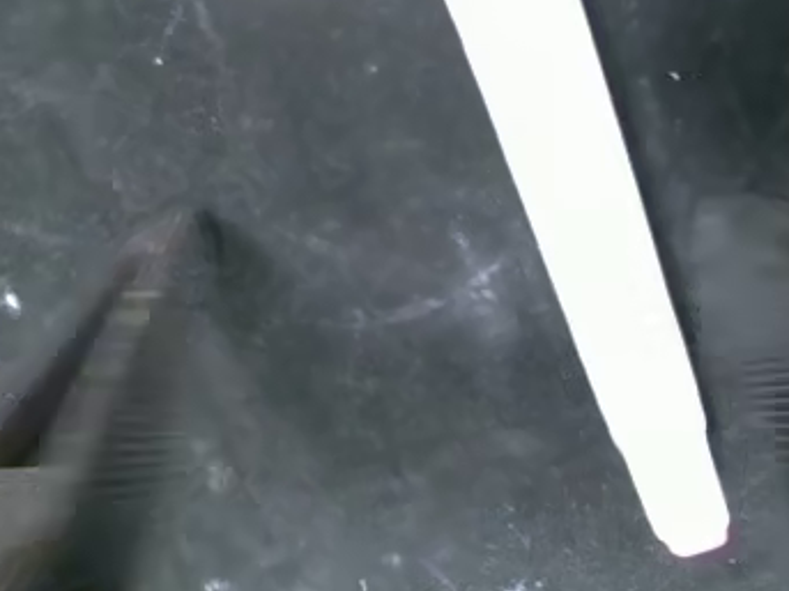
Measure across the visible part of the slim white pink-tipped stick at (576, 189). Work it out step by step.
Real span ≈ 1.8 cm
Opposite edges: (523, 206), (637, 170)
Apparent span = √((637 − 523)² + (206 − 170)²) = 120 px
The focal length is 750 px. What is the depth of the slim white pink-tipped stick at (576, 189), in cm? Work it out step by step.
Depth = focal length × real span / apparent span = 750 × 1.8 / 120 = 11.2 cm
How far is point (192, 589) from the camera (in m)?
0.154
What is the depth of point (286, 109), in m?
0.111
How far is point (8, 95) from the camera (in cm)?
11.0
